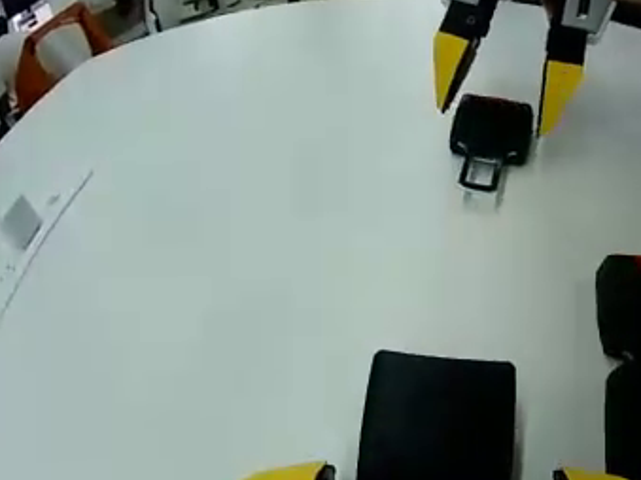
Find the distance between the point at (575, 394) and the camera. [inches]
About 5.0 in.
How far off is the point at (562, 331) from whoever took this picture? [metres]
I'd say 0.146 m.
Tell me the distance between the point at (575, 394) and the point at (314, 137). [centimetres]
Approximately 22.6 cm.
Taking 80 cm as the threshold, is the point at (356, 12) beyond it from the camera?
no
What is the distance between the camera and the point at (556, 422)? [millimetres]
It's 122 mm away.
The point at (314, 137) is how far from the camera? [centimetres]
Maybe 27.6 cm.
